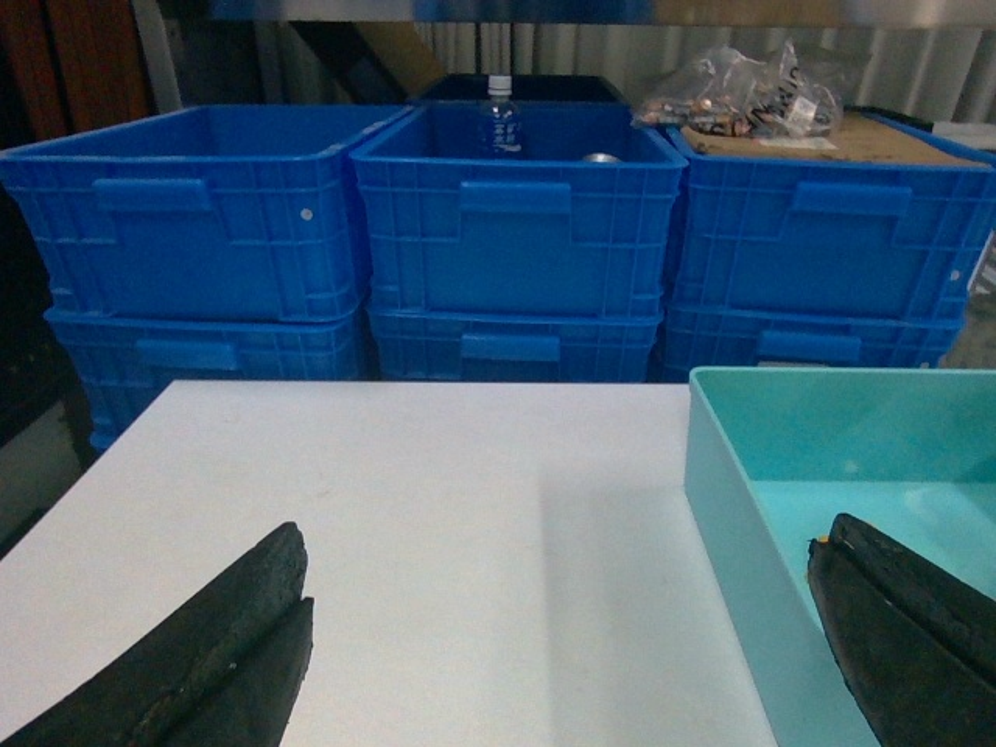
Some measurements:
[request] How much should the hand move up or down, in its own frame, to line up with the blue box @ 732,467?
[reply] Move 15.1 centimeters down.
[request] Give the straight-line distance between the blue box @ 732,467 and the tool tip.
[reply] About 28.6 centimeters from the blue box @ 732,467.
